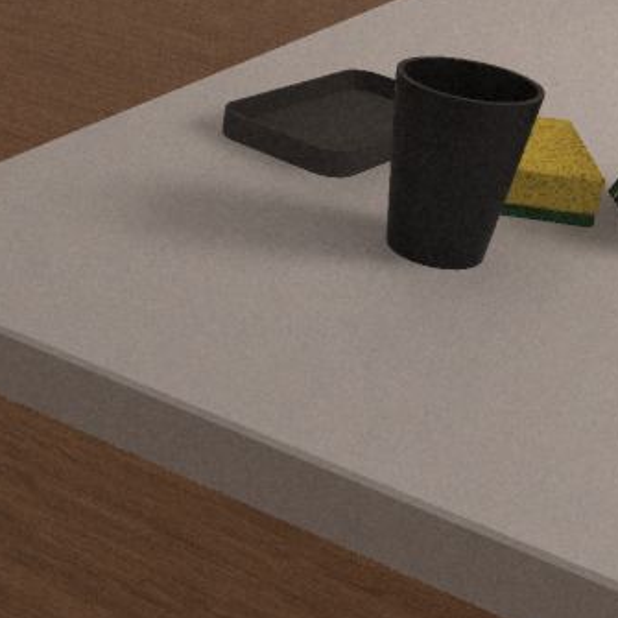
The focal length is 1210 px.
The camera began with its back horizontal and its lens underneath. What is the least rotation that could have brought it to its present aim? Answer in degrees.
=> roughly 62 deg
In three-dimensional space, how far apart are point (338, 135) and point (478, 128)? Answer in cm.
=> roughly 18.2 cm
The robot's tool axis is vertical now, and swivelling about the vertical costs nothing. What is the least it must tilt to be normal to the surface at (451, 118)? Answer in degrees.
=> roughly 83 deg
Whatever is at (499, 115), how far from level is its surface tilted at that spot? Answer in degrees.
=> roughly 84 deg
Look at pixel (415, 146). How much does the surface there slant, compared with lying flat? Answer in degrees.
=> roughly 83 deg
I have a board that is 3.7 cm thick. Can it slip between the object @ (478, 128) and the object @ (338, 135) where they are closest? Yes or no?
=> yes
